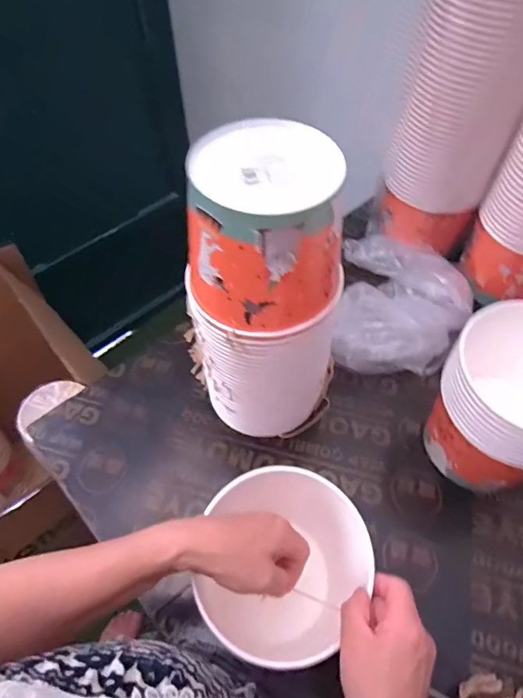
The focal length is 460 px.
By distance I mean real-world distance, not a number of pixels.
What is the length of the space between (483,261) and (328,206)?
0.462 m

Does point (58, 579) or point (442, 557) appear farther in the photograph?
point (442, 557)

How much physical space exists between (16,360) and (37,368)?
6.8cm

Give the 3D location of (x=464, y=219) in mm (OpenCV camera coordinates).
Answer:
(324, -208, 731)

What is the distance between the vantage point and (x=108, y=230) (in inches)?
58.94

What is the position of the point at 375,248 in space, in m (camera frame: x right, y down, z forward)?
(0.192, -0.170, 0.775)

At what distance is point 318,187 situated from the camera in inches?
14.39

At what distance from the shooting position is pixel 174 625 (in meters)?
0.503

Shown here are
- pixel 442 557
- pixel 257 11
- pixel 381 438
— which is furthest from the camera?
pixel 257 11

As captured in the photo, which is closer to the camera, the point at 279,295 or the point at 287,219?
the point at 287,219

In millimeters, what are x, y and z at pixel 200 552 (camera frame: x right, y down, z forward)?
(-48, 159, 357)

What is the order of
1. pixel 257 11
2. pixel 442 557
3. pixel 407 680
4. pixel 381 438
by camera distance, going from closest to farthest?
1. pixel 407 680
2. pixel 442 557
3. pixel 381 438
4. pixel 257 11

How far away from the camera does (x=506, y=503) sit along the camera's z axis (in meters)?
0.568

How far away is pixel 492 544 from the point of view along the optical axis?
1.787ft

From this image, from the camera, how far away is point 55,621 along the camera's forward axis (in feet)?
1.106

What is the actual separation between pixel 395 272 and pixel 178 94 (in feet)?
3.171

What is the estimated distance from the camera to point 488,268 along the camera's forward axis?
721 mm

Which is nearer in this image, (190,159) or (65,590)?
(65,590)

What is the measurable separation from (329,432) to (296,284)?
29.3cm

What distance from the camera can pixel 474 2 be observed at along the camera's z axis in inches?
19.02

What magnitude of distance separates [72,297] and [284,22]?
107.7 cm

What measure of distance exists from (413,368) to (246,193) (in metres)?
0.422

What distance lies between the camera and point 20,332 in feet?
4.229
